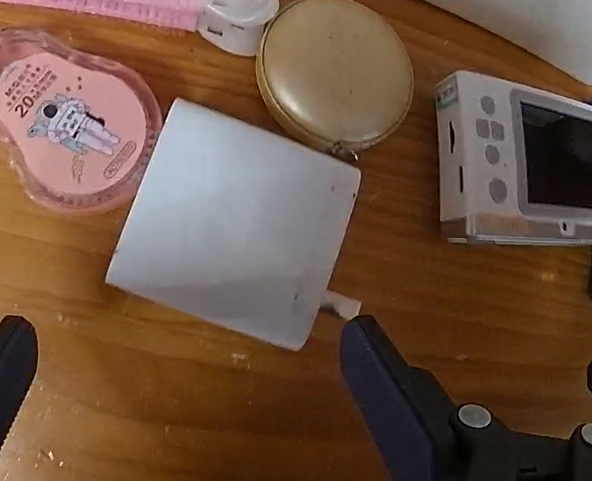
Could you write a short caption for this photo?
A robot gripper hovers over small items on a wooden table.
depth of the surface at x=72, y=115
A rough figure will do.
118 mm
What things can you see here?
White square object, round gold case, pink tape dispenser, white device with a screen, gripper fingers, wooden table
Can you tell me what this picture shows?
It shows a wooden surface from above, with a white square object between dark gripper fingers and a pink dispenser, a round gold case and a small white device with a screen around it.
